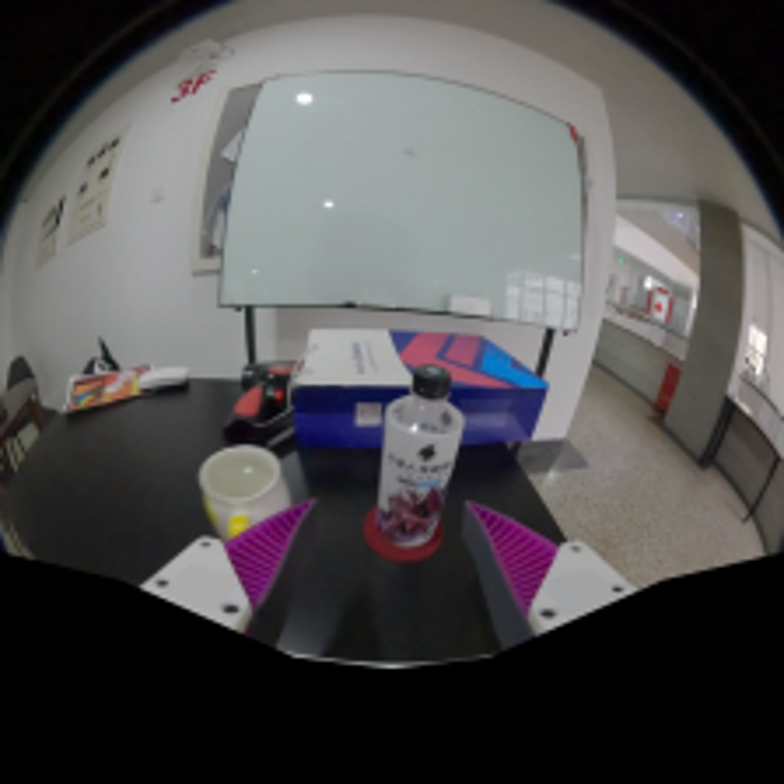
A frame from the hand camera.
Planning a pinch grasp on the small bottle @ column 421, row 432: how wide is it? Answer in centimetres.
5.8
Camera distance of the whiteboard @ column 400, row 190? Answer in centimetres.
75.7
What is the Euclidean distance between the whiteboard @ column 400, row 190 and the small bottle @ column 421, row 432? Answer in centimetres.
80.9
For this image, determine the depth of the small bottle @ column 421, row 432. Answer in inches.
9.2
